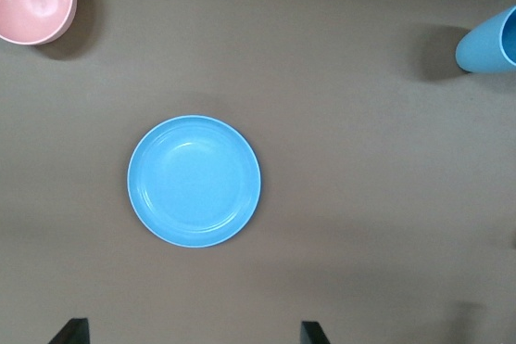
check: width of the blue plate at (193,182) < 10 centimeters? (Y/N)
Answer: N
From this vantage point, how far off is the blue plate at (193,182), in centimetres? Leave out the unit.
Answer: 55.2
